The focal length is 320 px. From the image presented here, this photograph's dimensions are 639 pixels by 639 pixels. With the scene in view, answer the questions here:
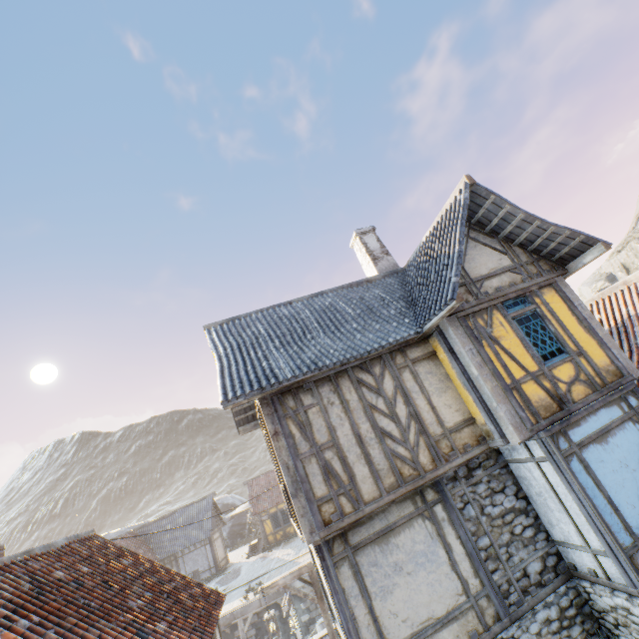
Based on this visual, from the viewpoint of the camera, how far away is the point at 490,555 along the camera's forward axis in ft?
22.7

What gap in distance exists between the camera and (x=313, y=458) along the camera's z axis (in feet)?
22.0

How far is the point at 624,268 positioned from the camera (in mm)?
42094

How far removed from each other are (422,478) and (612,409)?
457 cm

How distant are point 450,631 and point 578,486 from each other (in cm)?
377

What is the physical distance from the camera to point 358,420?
7.18 m

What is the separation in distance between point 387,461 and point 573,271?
7.20 metres

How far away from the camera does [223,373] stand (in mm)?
7379

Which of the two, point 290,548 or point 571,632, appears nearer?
point 571,632

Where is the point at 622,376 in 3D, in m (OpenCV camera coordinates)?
(7.26, 1.38, 7.66)

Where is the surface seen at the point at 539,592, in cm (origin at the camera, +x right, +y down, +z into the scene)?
(462, 573, 670)

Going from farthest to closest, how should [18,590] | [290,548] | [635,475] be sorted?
1. [290,548]
2. [635,475]
3. [18,590]

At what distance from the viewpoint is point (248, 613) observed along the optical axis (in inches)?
665

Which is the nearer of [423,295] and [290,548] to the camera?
[423,295]

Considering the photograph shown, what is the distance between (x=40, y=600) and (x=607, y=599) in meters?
10.4

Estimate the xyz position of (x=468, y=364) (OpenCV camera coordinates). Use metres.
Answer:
(3.43, 1.04, 7.35)

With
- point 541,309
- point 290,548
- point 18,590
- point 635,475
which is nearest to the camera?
point 18,590

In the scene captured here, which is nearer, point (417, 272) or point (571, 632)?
point (571, 632)

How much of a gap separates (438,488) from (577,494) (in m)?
2.60

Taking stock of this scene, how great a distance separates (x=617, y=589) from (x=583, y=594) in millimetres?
831

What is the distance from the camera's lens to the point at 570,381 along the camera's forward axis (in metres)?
7.39

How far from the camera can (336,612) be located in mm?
6496

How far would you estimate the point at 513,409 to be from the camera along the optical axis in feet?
22.6
